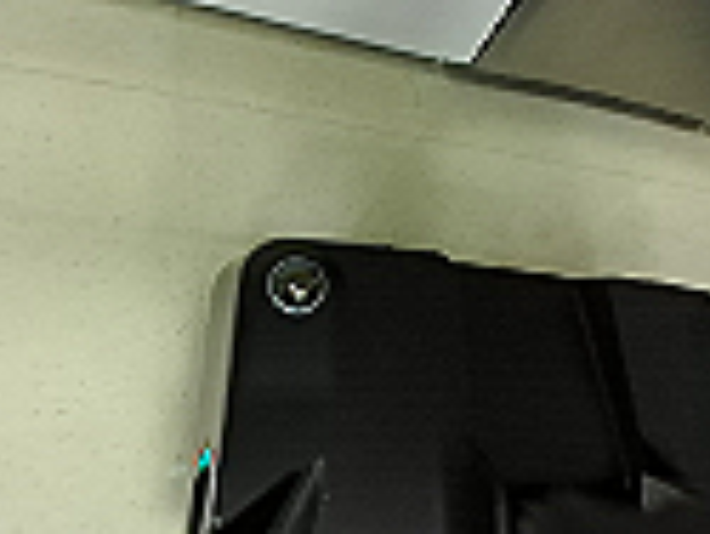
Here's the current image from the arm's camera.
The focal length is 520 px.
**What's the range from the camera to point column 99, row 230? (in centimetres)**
75.6 cm

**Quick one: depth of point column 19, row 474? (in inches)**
25.8 in

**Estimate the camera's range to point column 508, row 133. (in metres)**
0.980 m

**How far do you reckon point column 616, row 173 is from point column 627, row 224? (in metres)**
0.113 m

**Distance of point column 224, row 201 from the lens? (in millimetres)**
806 mm

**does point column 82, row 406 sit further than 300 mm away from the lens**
Yes

